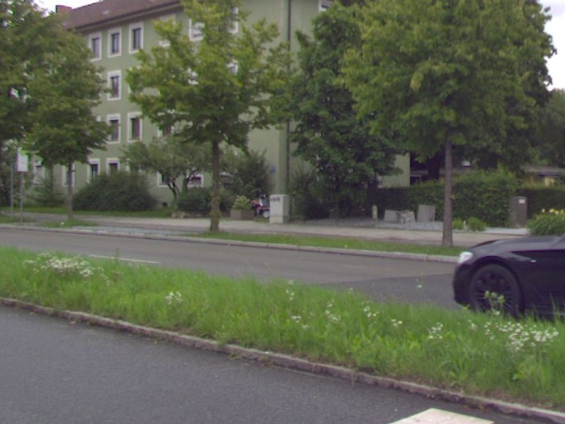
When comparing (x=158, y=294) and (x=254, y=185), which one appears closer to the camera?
(x=158, y=294)

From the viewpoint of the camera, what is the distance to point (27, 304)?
10.1 metres

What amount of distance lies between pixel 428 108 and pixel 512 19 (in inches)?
117

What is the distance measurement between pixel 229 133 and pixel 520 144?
13899 millimetres

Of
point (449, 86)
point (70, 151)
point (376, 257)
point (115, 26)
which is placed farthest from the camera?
point (115, 26)

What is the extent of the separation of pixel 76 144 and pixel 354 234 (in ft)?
45.1

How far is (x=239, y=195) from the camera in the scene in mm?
42886

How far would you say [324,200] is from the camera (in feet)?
103

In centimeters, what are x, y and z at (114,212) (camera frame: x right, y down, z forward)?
(-948, -2, 4751)

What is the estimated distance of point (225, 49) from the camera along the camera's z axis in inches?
1095

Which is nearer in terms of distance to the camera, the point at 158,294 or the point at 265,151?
the point at 158,294

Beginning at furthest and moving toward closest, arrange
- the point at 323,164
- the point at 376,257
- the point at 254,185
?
the point at 254,185 → the point at 323,164 → the point at 376,257

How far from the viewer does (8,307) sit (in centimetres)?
1044

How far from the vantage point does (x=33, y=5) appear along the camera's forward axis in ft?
129

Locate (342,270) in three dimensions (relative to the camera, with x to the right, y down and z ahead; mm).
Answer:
(1336, 1218, 16766)

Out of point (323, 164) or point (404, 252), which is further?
point (323, 164)

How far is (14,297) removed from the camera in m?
10.6

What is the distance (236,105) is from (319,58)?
23.4ft

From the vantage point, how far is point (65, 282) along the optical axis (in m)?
10.4

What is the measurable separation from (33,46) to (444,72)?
2609cm

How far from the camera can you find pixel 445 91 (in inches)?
725

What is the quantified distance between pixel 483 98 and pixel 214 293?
13.1 metres

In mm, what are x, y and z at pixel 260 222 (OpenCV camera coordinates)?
(-875, 454, 34767)
